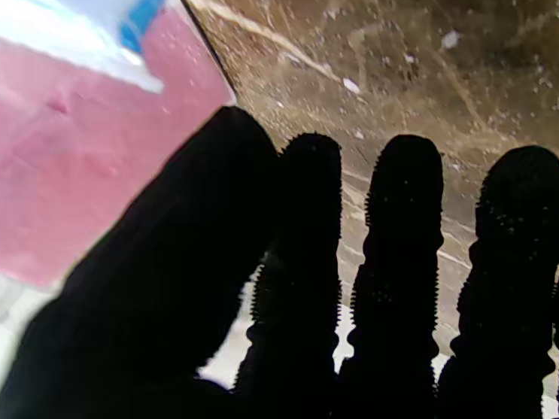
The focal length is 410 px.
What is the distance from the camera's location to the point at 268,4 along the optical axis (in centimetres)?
12.9

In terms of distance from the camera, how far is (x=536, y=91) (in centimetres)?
9.5

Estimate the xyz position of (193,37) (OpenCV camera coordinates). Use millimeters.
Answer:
(-30, -63, 164)

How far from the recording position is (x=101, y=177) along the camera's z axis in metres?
0.154

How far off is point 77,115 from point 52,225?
3.6 centimetres

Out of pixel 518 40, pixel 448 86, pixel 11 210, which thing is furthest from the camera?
pixel 11 210

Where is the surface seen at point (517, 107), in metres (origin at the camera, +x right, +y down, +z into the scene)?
(0.063, -0.028, 0.103)

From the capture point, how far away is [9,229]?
0.138 meters

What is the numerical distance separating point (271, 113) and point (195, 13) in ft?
0.157

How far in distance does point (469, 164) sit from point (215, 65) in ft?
0.349

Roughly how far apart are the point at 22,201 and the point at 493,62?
0.139m

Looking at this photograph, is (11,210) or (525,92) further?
(11,210)

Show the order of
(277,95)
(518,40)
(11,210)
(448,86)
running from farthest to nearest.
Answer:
(277,95)
(11,210)
(448,86)
(518,40)

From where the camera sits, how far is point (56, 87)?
0.463 ft

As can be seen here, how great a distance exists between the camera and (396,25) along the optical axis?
0.106 meters

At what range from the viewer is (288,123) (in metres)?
0.185

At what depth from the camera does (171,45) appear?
160mm

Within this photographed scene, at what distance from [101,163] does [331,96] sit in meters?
0.081

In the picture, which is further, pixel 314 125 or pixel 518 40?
pixel 314 125

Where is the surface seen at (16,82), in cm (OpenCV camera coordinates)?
(-7.6, -3.7, 13.9)

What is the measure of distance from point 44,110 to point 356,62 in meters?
0.095

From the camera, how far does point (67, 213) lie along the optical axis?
15.0 centimetres

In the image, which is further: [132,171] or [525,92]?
[132,171]
